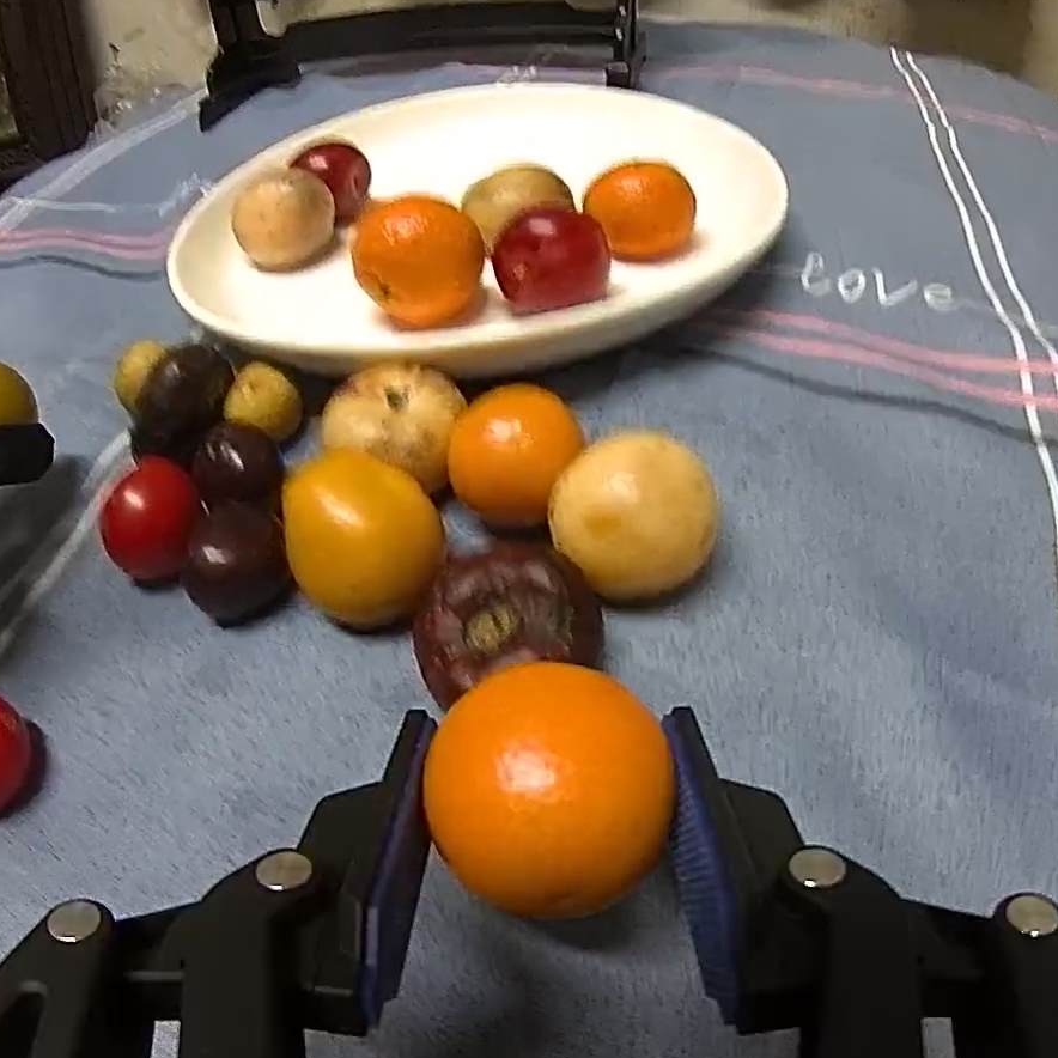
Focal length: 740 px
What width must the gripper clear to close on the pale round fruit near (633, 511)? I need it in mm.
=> 37 mm
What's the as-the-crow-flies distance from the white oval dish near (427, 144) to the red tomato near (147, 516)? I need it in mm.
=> 278 mm
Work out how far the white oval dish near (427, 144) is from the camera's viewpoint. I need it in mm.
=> 352 mm
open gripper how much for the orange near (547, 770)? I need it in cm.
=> 3.5 cm
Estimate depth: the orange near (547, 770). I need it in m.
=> 0.093 m
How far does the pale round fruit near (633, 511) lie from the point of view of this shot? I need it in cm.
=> 15.6 cm
